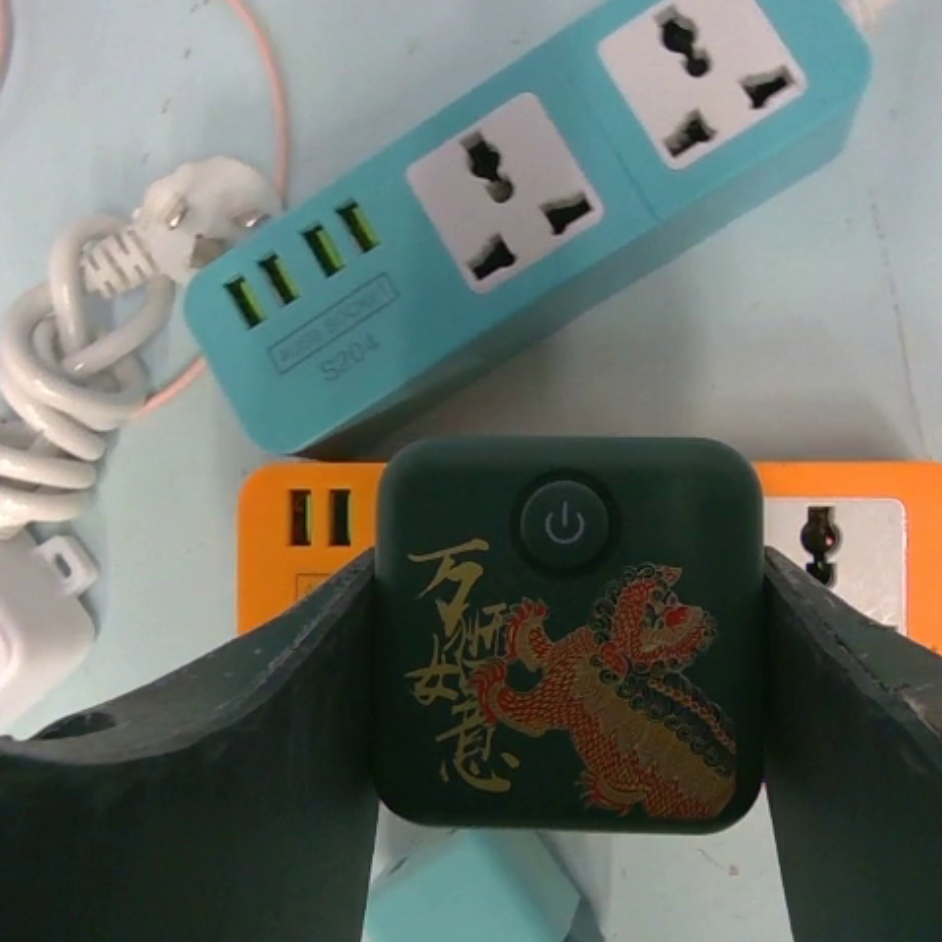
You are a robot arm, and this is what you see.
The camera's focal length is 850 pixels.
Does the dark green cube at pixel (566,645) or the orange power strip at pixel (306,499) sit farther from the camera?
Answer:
The orange power strip, by depth.
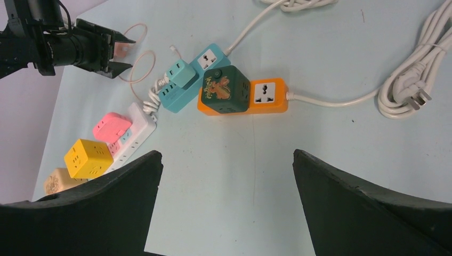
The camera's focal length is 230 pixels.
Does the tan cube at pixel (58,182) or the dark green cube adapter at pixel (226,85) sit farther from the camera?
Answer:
The tan cube, by depth.
